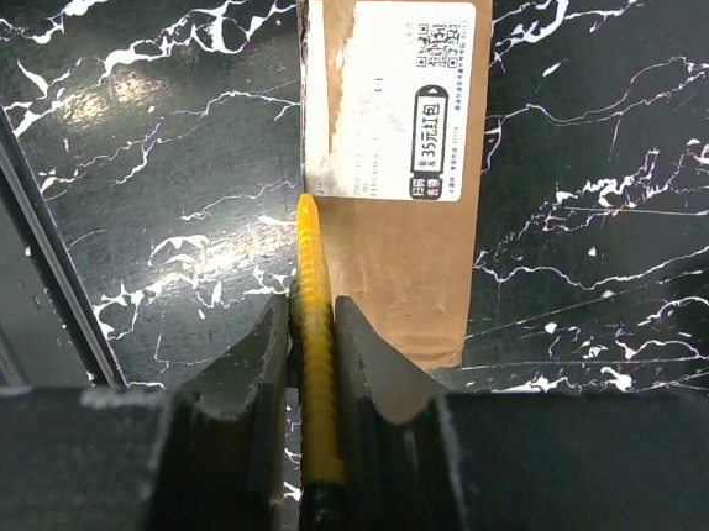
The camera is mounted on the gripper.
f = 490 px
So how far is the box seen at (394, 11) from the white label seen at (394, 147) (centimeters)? 5 cm
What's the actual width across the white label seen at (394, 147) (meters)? 0.06 m
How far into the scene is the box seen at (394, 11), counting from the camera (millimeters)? 183 mm
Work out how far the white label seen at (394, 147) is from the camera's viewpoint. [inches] 8 in
